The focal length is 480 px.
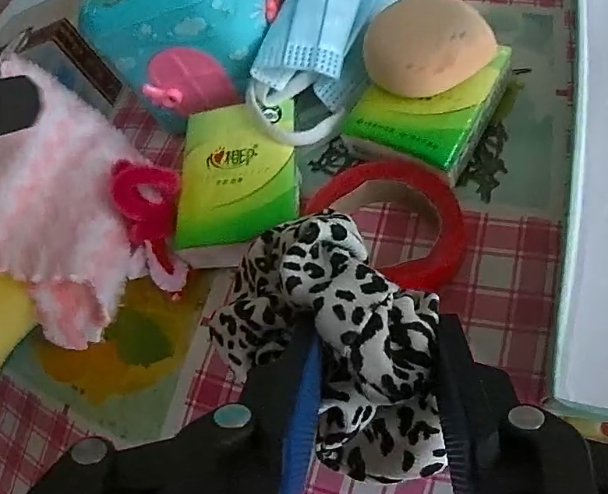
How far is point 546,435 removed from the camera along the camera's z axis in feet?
0.225

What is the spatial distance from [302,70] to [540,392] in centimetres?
15.2

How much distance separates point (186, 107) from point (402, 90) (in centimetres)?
10.4

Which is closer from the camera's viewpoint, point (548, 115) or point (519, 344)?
point (519, 344)

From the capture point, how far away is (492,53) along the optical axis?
0.159m

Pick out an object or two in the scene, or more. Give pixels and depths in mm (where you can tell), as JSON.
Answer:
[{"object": "red tape ring", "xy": [427, 213]}, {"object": "leopard-print scrunchie", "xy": [349, 322], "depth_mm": 107}]

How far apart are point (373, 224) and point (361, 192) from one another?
0.014 meters

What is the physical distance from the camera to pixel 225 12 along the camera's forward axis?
6.51 inches

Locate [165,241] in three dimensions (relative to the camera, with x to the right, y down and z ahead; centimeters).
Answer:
(-5.5, -0.2, 18.7)

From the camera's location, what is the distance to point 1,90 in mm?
130

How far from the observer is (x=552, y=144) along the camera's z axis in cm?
17.1

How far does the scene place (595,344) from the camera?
0.134 meters

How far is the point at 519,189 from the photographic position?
16.8 centimetres

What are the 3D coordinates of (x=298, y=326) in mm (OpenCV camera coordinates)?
(-1, 19, 113)

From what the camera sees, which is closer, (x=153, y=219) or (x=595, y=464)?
(x=595, y=464)

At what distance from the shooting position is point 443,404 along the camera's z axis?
0.300ft

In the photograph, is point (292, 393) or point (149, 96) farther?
point (149, 96)

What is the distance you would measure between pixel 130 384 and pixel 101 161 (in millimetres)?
95
